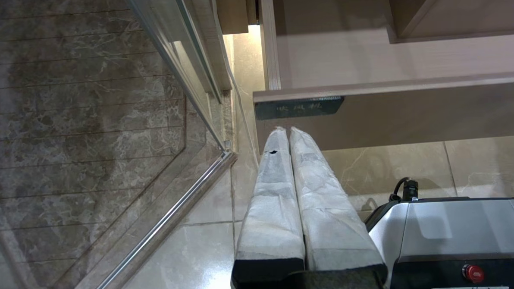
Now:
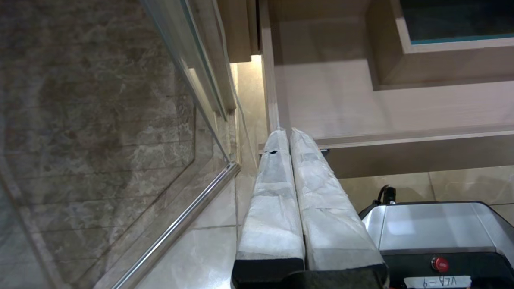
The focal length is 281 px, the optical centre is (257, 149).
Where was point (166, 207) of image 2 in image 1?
[153, 201]
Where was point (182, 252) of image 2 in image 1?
[172, 251]
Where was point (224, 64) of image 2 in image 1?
[217, 37]
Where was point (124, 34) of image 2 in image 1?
[104, 5]
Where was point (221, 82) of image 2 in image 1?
[214, 59]
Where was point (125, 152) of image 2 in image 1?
[107, 138]
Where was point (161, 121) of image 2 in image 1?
[147, 104]
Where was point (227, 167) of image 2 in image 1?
[221, 156]
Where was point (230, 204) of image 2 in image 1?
[225, 197]
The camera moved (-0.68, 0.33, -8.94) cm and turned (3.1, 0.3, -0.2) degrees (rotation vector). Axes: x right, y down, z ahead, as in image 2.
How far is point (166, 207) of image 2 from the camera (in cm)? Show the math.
Match in image 1: (153, 201)
Lens distortion: small
Without the rotation = (153, 201) rotated by (-3.1, -0.3, 0.2) degrees = (150, 217)
Shift in x = 150 − 166 = -16 px
Pixels from centre = 150 − 257 = -107 px
Depth = (focal length × move right − pixels from centre × move ahead) ÷ shift = (281 × (-0.68) − (-107) × (-8.94)) ÷ (-16) = (-191.08 − 956.58) ÷ (-16) = -1147.66 ÷ (-16) = 71.7 cm
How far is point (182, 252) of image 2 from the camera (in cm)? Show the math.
Match in image 1: (172, 251)
Lens distortion: small
Without the rotation = (172, 251) rotated by (-3.1, -0.3, 0.2) degrees = (168, 268)
Shift in y = 268 − 252 = 16 px
Pixels from centre = 268 − 149 = 119 px
Depth = (focal length × move down − pixels from centre × move ahead) ÷ shift = (281 × 0.33 − 119 × (-8.94)) ÷ 16 = (92.73 − (-1063.86)) ÷ 16 = 1156.59 ÷ 16 = 72.3 cm
